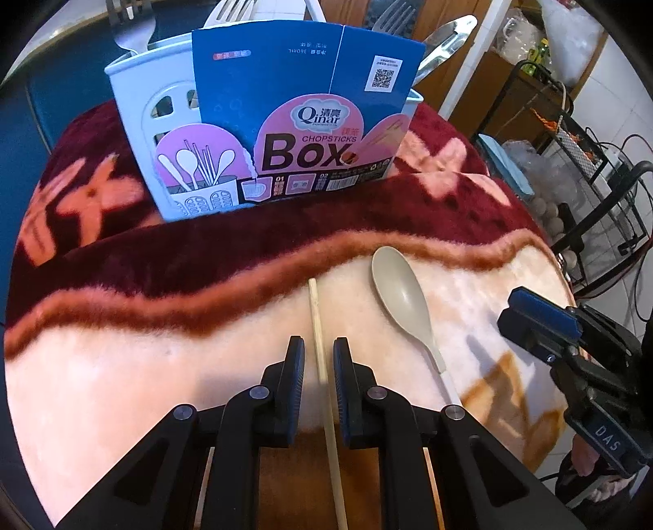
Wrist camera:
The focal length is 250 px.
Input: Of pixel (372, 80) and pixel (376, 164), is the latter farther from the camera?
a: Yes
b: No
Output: a
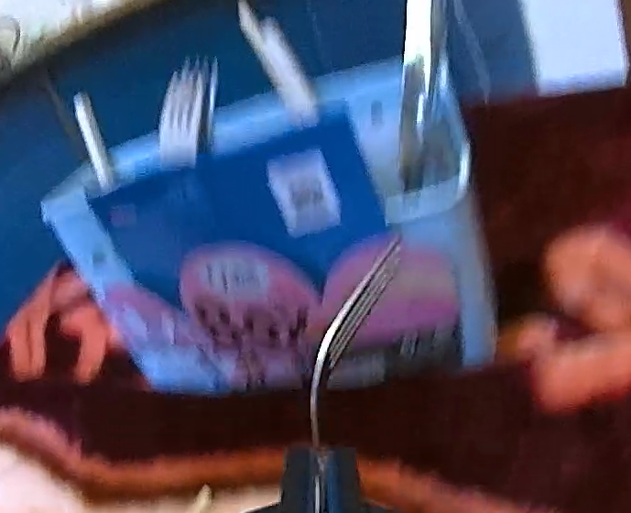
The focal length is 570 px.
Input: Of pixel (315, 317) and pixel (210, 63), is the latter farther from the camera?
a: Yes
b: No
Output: a
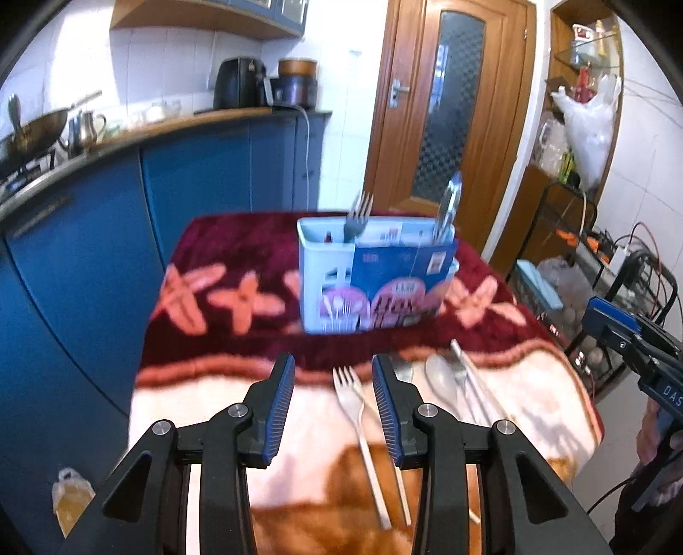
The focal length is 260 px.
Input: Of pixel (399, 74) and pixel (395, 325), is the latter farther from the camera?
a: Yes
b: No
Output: b
